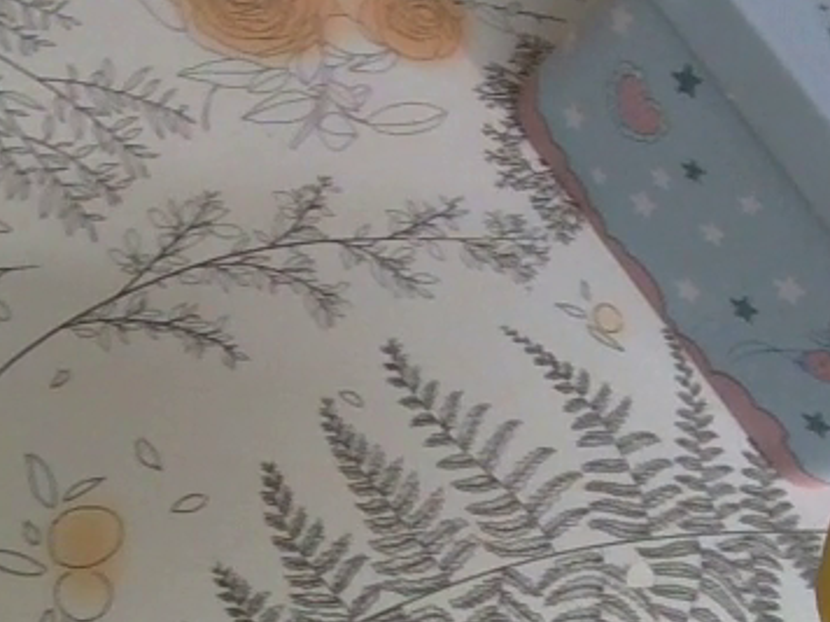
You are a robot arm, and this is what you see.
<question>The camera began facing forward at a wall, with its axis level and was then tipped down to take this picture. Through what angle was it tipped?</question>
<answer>63°</answer>
